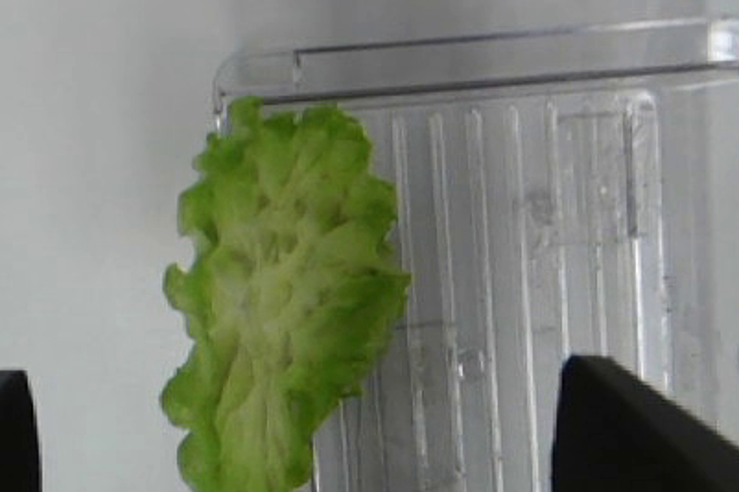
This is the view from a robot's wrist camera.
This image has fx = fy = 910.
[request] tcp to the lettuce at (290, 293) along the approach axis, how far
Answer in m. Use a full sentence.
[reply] Along where the gripper points, the separation between its tips and the lettuce at (290, 293) is 0.110m.
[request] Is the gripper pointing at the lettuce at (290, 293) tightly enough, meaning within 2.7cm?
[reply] No
